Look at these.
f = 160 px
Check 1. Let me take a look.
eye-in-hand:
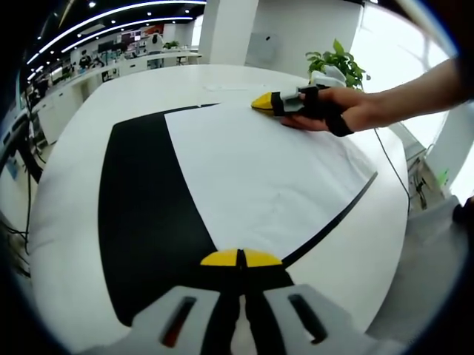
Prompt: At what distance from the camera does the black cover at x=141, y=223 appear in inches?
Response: 4.9

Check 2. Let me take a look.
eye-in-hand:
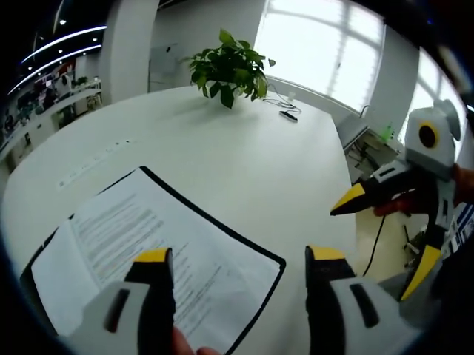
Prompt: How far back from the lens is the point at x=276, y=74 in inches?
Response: 72.3

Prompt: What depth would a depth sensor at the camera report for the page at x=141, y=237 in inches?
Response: 6.7

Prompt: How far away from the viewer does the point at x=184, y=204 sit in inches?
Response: 9.4

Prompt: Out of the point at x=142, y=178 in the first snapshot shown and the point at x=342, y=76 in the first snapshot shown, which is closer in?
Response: point at x=142, y=178 in the first snapshot shown

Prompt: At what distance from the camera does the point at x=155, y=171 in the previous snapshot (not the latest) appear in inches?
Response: 6.6

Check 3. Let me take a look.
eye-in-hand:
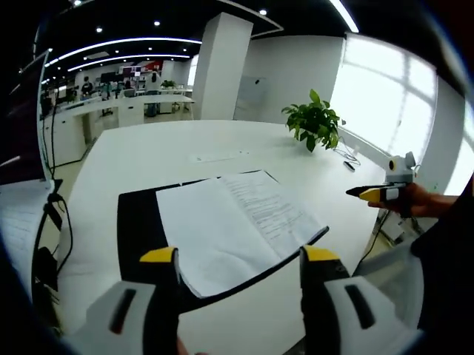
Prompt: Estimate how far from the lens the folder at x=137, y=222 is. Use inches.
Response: 11.2

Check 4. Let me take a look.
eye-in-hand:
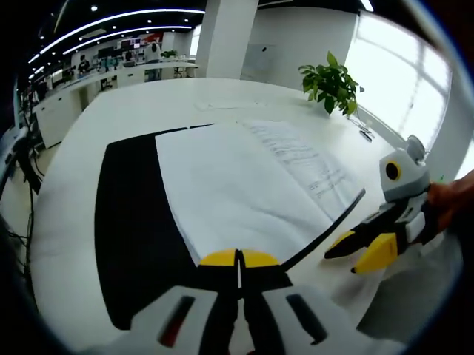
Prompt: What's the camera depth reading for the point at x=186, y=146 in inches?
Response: 10.5

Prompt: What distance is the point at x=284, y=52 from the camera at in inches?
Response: 83.5

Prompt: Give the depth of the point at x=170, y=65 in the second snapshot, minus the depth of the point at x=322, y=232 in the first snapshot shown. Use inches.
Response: 79.6

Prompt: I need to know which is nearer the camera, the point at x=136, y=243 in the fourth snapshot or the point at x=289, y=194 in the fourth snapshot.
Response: point at x=136, y=243 in the fourth snapshot

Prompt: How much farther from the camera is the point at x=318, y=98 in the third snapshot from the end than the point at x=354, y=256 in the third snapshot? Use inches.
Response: 56.5

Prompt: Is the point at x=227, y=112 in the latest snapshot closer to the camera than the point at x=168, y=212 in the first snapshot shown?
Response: nope

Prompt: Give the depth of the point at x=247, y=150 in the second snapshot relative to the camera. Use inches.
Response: 16.1

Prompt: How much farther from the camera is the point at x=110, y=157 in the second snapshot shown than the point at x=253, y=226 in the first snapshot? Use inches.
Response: 5.8

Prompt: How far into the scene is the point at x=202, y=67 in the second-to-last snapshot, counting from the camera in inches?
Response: 92.0

